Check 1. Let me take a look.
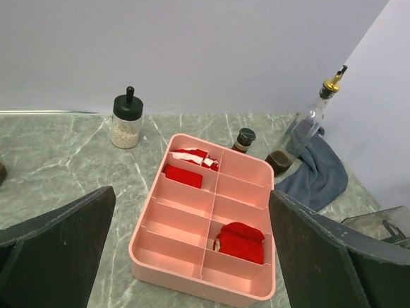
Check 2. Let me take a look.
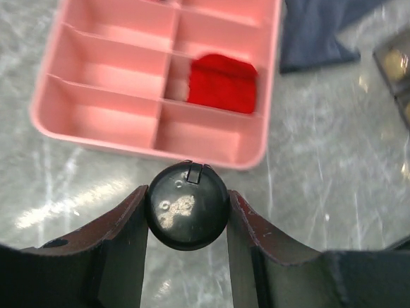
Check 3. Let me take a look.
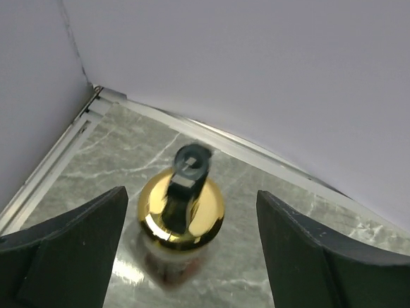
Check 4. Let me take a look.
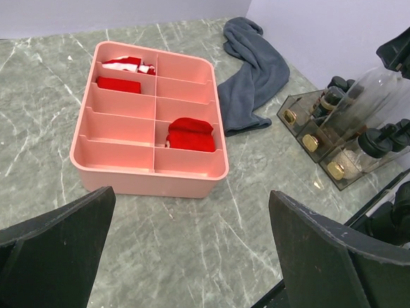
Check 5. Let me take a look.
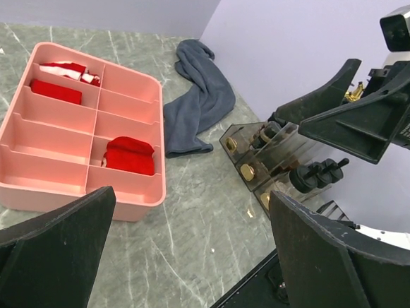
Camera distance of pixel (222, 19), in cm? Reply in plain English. It's about 92.5 centimetres away.
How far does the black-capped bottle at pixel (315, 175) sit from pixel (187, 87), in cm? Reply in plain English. Looks like 41.2 centimetres.
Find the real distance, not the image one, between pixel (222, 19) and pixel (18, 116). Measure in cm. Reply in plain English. My estimate is 73.5 centimetres.
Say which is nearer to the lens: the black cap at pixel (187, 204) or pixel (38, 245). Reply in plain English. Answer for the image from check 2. Closer: the black cap at pixel (187, 204)
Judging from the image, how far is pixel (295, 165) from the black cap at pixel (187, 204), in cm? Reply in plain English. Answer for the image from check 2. About 28.6 centimetres, straight-line.
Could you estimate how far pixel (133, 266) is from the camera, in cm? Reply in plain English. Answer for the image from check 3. Somewhere near 33.2 centimetres.
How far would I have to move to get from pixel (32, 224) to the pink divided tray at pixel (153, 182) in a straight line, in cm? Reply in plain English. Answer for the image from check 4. It's about 33.0 centimetres.
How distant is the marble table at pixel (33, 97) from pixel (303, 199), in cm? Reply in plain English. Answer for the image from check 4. Looks like 56.4 centimetres.
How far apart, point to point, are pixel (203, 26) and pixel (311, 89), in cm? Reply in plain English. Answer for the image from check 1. Straight line: 46.8 centimetres.
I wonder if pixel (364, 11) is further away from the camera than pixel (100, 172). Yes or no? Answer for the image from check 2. yes
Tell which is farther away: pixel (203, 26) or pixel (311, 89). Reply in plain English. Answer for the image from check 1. I'd go with pixel (311, 89).
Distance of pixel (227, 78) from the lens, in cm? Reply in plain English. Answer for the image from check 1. Around 77.0 centimetres.
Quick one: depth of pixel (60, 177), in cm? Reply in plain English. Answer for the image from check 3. I'd estimate 36.8 centimetres.
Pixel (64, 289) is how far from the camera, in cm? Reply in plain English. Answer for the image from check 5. About 9.6 centimetres.
